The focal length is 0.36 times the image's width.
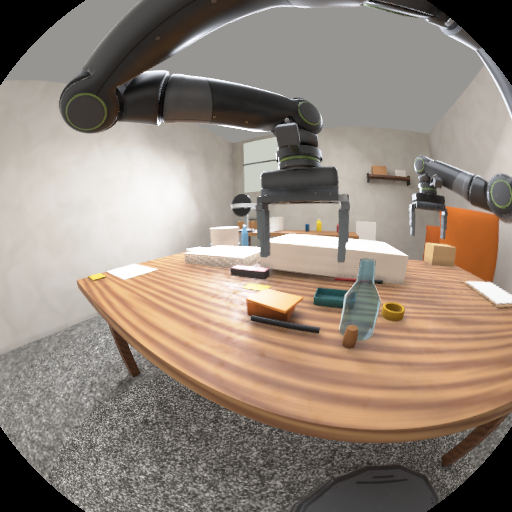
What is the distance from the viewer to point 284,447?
0.536m

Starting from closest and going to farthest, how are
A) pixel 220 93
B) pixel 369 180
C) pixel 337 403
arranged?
1. pixel 220 93
2. pixel 337 403
3. pixel 369 180

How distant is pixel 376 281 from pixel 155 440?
132.9 cm

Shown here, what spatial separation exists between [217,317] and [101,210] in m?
2.250

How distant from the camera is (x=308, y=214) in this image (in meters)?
3.606

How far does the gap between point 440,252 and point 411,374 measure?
1193 millimetres

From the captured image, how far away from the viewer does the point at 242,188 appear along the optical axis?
4147 mm

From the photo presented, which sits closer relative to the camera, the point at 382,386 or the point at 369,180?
the point at 382,386

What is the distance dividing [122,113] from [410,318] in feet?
2.438

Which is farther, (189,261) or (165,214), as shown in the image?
(165,214)

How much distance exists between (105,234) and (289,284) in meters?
2.273

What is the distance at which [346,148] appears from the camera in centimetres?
296.3

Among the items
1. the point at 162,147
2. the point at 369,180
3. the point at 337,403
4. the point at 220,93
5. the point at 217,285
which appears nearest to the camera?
the point at 220,93

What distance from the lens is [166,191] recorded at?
2.571 meters

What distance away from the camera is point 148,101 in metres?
0.130

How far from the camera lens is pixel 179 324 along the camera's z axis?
0.448m

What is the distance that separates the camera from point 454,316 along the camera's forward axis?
0.315m

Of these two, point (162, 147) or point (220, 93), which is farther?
point (162, 147)

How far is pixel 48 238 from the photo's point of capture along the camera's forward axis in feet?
3.486

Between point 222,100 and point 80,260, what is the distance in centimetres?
238.6

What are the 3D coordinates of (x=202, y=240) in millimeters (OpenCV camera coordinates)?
(-1030, -298, 3460)

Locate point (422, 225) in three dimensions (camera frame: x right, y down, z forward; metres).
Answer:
(3.258, -0.597, 2.559)

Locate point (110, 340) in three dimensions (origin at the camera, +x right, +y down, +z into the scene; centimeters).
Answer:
(-139.5, 81.0, 126.0)
